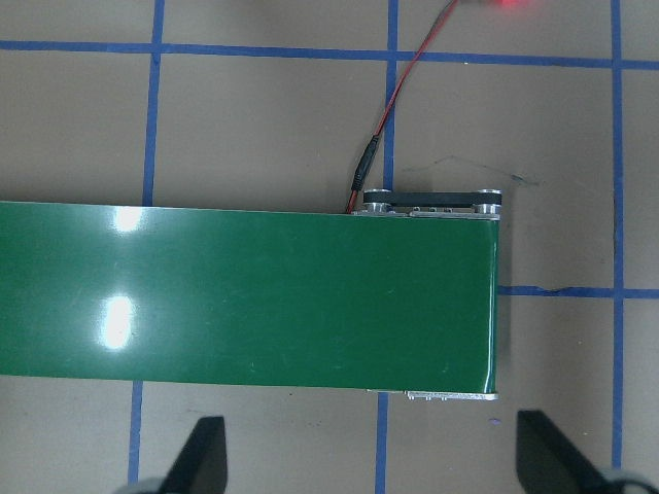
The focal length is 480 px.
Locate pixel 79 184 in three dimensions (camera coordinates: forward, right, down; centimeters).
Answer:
(47.5, -25.4, -6.2)

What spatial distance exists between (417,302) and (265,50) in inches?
11.56

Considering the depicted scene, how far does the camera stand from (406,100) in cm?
48.5

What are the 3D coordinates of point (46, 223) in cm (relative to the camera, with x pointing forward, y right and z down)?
(41.2, -24.9, -2.0)

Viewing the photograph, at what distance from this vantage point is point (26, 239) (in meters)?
0.411

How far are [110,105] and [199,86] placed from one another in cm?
9.1

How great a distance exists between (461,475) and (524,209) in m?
0.275

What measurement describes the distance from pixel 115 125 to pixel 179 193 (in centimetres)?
9.5

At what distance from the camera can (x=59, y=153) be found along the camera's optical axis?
0.476 m

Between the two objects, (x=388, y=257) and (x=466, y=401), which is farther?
(x=466, y=401)

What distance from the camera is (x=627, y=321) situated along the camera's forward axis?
0.483 meters

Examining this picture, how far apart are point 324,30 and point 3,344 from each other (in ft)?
1.371

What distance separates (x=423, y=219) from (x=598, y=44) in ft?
0.918

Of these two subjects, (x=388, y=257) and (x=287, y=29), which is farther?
(x=287, y=29)

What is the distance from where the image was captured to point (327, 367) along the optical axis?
1.350ft

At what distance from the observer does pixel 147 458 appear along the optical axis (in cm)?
46.8

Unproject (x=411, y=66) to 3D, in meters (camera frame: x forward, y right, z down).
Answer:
(0.486, 0.079, -0.184)

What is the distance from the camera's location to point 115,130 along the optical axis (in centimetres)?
47.8

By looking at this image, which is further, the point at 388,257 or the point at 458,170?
the point at 458,170

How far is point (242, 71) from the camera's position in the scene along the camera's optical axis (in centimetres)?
48.3

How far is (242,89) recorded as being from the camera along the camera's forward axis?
482 millimetres
